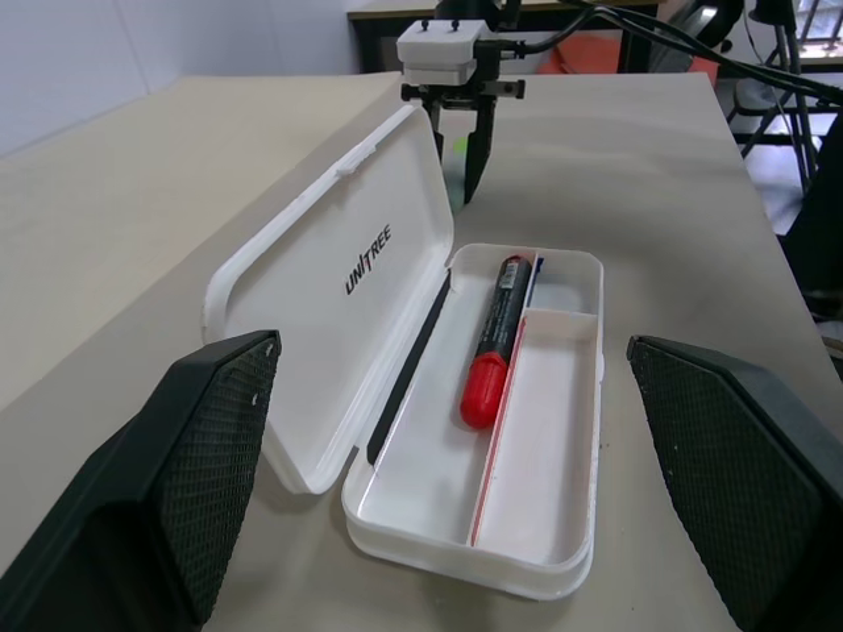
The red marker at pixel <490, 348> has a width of 0.6 in.
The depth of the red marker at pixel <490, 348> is 8.9 in.
